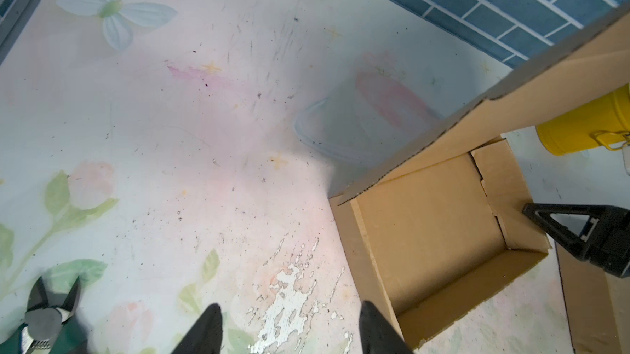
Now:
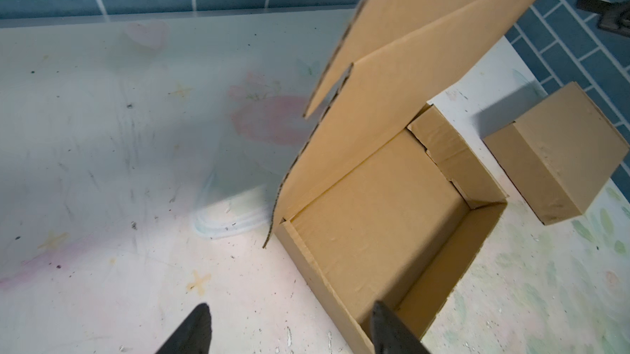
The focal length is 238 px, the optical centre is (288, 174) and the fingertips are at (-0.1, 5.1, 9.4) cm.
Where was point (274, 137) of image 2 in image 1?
[379, 108]
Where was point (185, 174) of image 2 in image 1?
[306, 88]
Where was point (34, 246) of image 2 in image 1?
[200, 63]
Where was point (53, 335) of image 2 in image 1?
[183, 121]
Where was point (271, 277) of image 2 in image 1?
[325, 198]
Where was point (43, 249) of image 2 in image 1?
[203, 68]
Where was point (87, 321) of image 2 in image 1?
[204, 129]
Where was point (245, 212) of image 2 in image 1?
[331, 142]
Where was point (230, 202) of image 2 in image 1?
[326, 127]
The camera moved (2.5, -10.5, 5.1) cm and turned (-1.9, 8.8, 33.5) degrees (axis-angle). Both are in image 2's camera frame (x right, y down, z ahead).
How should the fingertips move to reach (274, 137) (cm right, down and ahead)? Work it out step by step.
Same point in image 1: (379, 108)
Lens distortion: small
Without the rotation = (379, 108) rotated by (1.9, -8.8, -33.5) degrees = (290, 74)
Parallax in y = 74 - 137 = -63 px
Pixels from centre = 74 - 174 = -100 px
Depth = (focal length * move down - pixels from centre * move ahead) / parallax = (238 * (-10.5) - (-100) * 5.1) / (-63) = (-2499 - (-510)) / (-63) = -1989 / (-63) = 31.6 cm
Right of the camera: about -1.8 cm
Down from the camera: about -4.6 cm
From the fingertips = (right, down, depth) - fingertips = (-1.8, -4.6, 31.6) - (-0.1, 5.1, 9.4) = (-1.7, -9.7, 22.2) cm
Between the fingers? no
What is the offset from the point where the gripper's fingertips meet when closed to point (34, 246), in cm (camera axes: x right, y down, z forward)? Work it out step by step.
Same point in image 1: (200, 63)
Lens distortion: small, but non-square pixels can throw off triangulation
Depth: about 21.9 cm
Right of the camera: about -23.4 cm
Down from the camera: about 6.0 cm
From the fingertips = (right, down, depth) - fingertips = (-23.4, 6.0, 21.9) - (-0.1, 5.1, 9.4) = (-23.3, 0.9, 12.5) cm
Between the fingers? no
